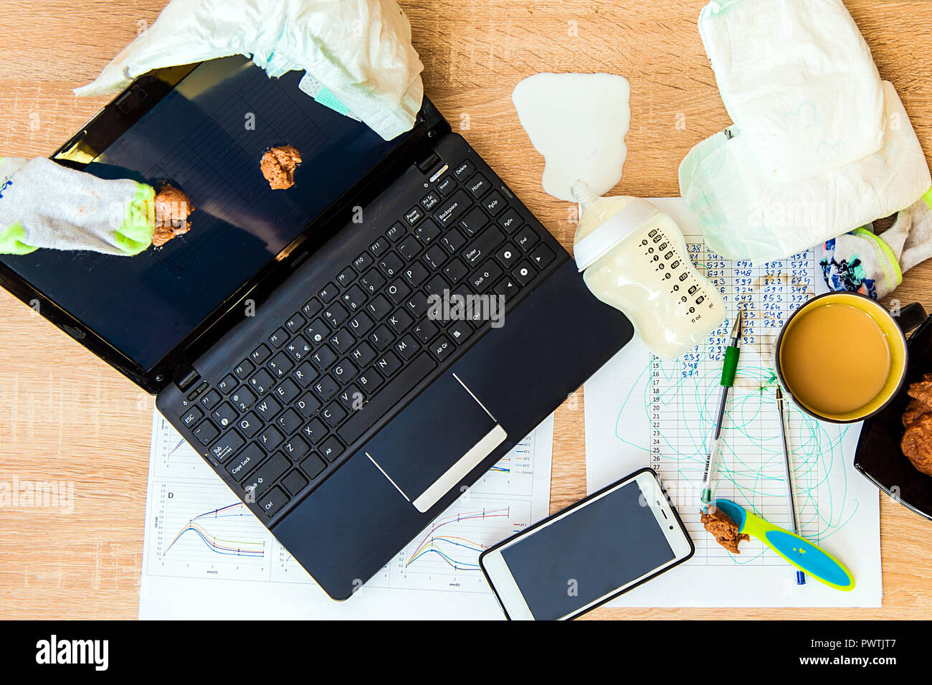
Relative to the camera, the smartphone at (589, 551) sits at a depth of 52.2 centimeters.
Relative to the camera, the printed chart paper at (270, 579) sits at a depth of 53.4 centimeters.
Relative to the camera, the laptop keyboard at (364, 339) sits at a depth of 49.7 centimeters.
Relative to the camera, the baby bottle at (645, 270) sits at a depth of 49.0 centimeters.
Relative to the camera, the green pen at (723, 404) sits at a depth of 52.1 centimeters.
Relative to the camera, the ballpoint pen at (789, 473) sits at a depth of 52.2 centimeters.
